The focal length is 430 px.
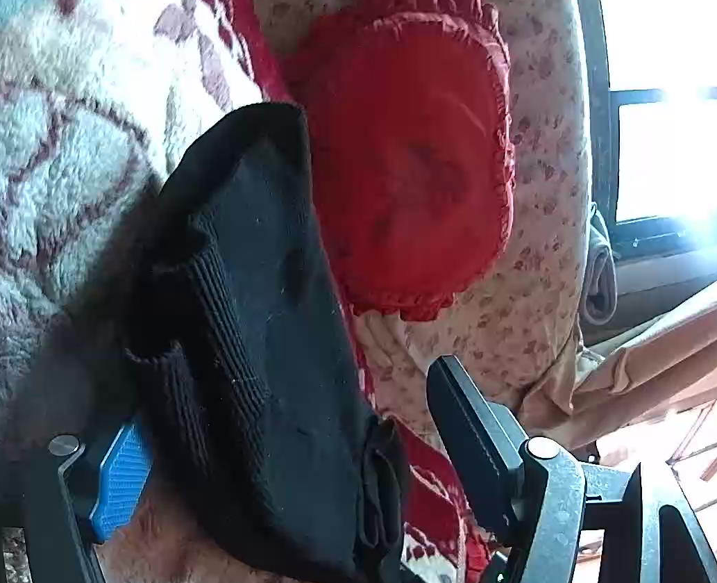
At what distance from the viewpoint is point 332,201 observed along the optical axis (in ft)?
1.484

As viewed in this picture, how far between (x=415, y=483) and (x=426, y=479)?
0.050 metres

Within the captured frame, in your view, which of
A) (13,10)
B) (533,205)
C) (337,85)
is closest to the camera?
(13,10)

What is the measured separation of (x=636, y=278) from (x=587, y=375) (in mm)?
449

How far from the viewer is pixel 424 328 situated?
0.749 metres

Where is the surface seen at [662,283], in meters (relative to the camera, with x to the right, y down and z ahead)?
(1.111, -0.005, 1.268)

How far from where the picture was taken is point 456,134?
44.0 cm

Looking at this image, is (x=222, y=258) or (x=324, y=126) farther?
(x=324, y=126)

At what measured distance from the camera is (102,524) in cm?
6.4

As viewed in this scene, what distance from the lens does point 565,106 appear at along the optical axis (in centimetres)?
63.6

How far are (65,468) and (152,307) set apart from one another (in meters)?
0.050

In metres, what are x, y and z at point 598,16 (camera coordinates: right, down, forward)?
(0.666, -0.692, 0.824)

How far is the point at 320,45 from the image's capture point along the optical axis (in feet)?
1.290

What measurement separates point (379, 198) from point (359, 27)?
0.188 meters

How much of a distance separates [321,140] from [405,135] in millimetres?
88

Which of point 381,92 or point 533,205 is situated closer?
point 381,92

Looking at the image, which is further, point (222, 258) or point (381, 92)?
point (381, 92)

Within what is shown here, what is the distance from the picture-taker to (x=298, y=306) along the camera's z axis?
0.187 m

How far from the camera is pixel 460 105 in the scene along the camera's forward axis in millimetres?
425

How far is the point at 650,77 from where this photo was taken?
3.082 feet

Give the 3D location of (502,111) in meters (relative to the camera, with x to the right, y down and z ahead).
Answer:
(0.177, -0.207, 0.457)

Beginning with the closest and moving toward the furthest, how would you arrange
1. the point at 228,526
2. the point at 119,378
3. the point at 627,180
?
the point at 119,378
the point at 228,526
the point at 627,180

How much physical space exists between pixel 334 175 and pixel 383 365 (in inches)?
16.04
